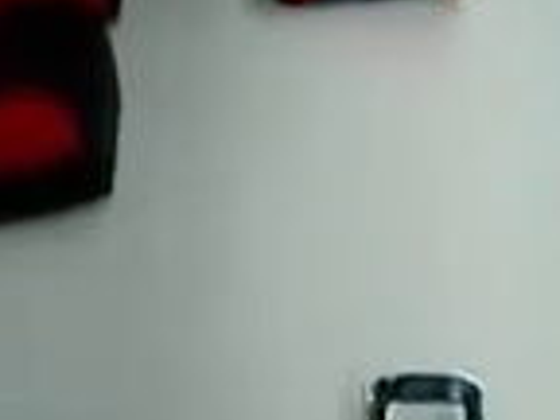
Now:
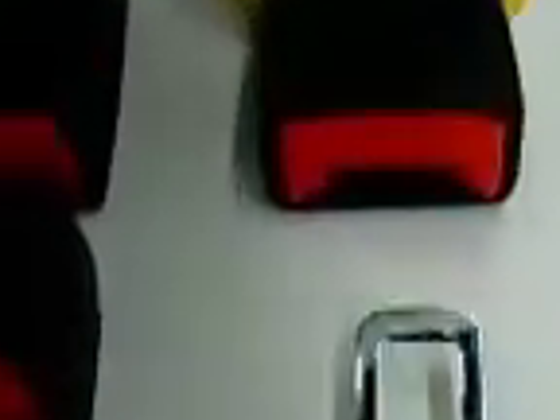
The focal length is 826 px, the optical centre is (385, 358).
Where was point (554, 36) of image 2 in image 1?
out of view
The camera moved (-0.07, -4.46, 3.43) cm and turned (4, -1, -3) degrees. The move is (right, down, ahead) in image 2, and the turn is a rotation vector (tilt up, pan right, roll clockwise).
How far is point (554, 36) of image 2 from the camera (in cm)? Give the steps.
Same point in image 1: out of view, so can't triangulate
Depth ≈ 20.5 cm
